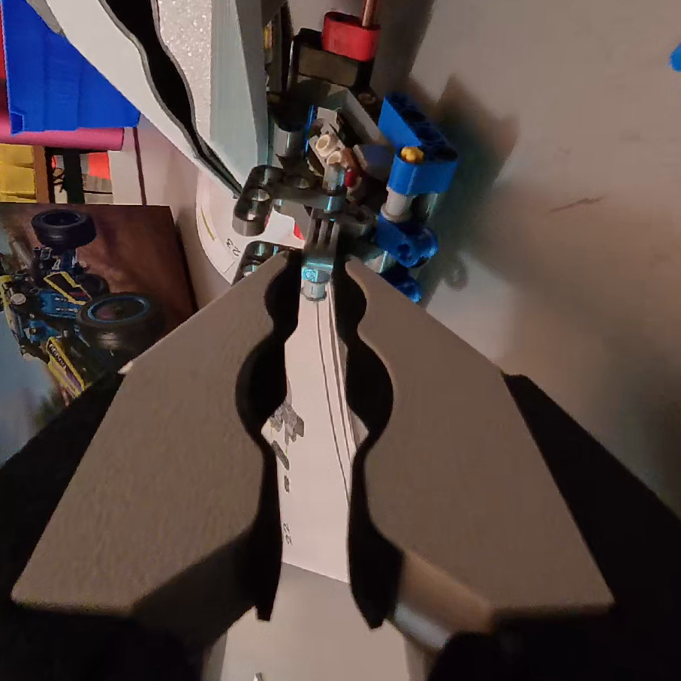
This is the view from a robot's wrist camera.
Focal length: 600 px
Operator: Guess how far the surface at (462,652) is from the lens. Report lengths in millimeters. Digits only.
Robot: 61
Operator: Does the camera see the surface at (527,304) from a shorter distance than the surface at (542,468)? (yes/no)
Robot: no
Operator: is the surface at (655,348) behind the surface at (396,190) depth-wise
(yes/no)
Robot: no
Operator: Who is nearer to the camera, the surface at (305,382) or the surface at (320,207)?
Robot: surface at (320,207)
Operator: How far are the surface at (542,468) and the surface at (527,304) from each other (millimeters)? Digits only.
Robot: 63
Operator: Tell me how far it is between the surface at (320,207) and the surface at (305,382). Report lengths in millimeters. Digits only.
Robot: 96
